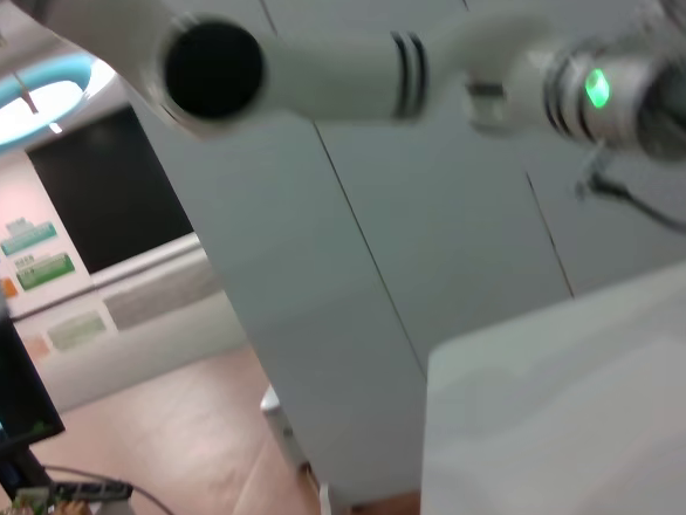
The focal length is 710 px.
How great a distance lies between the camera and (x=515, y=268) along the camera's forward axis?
138.9 cm

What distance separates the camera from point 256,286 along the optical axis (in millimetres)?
1557

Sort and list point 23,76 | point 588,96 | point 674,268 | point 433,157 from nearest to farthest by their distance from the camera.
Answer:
1. point 588,96
2. point 674,268
3. point 433,157
4. point 23,76

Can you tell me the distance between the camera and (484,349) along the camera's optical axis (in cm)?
67.6

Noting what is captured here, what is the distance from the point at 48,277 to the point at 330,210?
2.79 m

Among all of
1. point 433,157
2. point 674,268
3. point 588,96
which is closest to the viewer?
point 588,96

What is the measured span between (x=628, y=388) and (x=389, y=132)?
0.89 m

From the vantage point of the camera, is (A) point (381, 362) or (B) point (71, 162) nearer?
(A) point (381, 362)

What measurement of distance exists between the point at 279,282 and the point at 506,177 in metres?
0.54

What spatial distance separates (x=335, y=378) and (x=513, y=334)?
0.96m

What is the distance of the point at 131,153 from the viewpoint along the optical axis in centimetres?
349.2

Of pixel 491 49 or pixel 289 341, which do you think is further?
pixel 289 341

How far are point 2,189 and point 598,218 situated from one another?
3.25 metres

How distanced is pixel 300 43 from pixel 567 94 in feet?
0.55

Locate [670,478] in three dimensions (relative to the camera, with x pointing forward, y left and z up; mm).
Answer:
(412, -190, -128)

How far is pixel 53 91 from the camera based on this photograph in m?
3.39

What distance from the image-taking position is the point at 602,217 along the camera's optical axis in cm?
128.8

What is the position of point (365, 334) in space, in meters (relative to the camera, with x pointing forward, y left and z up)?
(1.540, -0.050, -0.167)

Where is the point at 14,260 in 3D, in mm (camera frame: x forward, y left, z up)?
(3774, 1710, -15)

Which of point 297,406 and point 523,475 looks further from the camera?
point 297,406

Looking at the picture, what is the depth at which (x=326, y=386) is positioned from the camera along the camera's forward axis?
63.86 inches

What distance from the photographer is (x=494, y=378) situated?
0.61m

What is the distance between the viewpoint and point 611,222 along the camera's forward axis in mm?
1287
